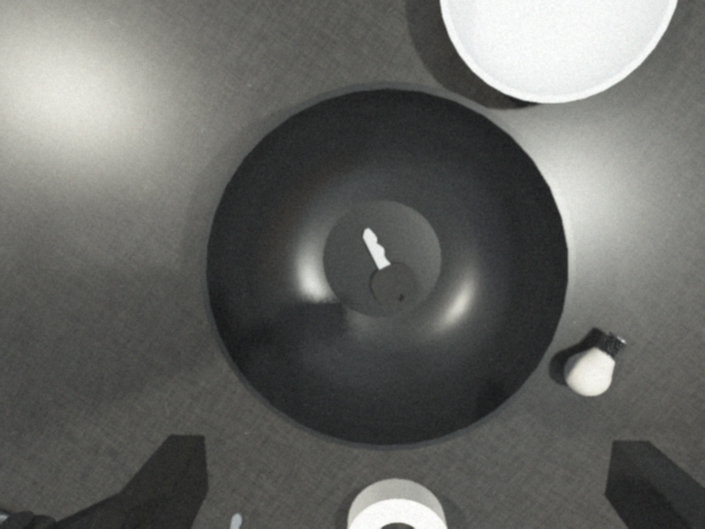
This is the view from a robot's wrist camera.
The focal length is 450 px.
(1) Which of the bulb @ (594, 367) and the spot at pixel (35, 494) is the camera farther from?
Solution: the spot at pixel (35, 494)
(2) Estimate depth: the key @ (390, 277).
Solution: about 0.252 m
(3) Length of the straight line joining the bulb @ (594, 367) and the key @ (390, 277)?
Solution: about 0.119 m
